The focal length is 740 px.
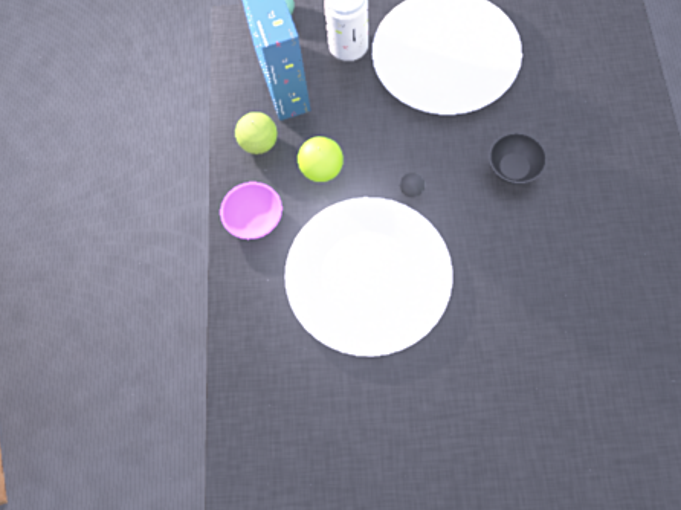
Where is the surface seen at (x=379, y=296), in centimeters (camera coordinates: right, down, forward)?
(6.3, 6.7, 120.2)

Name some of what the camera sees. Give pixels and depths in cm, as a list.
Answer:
- box (274, 37): 112.7 cm
- plate (446, 52): 135.7 cm
- bowl (251, 209): 126.7 cm
- jar (347, 20): 125.0 cm

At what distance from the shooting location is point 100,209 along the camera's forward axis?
2.181m

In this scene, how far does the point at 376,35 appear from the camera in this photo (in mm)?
1355

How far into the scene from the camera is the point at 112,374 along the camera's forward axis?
79.02 inches

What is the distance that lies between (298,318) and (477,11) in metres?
0.672

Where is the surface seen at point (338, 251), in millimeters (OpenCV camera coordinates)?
(-4, -7, 1233)

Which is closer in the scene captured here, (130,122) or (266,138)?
(266,138)

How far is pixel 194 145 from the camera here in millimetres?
2239

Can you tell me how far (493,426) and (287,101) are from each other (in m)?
0.636

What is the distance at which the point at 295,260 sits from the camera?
1219 mm

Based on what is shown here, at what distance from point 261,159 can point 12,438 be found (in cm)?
118.2

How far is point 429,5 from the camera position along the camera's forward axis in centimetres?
138.2

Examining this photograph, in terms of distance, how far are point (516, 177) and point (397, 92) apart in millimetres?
260

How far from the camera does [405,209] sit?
1.239m

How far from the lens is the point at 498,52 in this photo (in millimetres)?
1344

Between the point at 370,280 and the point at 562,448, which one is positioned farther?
the point at 370,280
